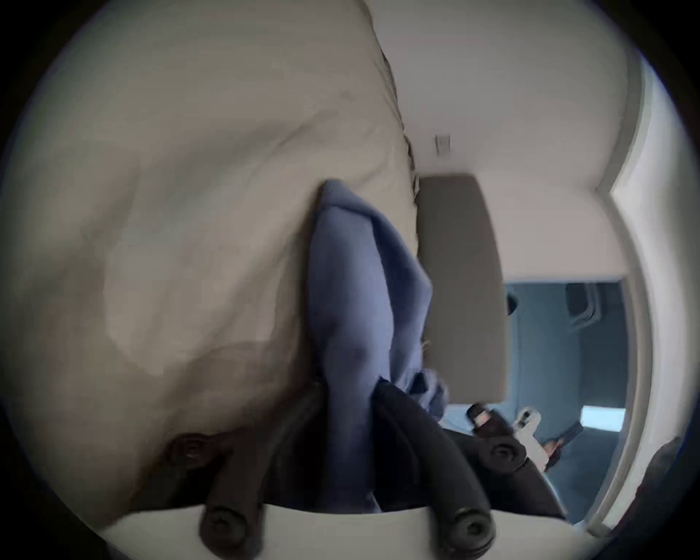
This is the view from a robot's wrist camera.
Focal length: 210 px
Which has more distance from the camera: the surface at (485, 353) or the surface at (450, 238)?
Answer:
The surface at (450, 238).
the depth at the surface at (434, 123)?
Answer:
Approximately 100 centimeters.
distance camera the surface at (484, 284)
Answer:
Approximately 94 centimeters.
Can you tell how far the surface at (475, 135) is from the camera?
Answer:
Approximately 99 centimeters.
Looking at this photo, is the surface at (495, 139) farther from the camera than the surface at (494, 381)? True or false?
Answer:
True.
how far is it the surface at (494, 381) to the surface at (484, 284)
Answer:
Approximately 49 centimeters.
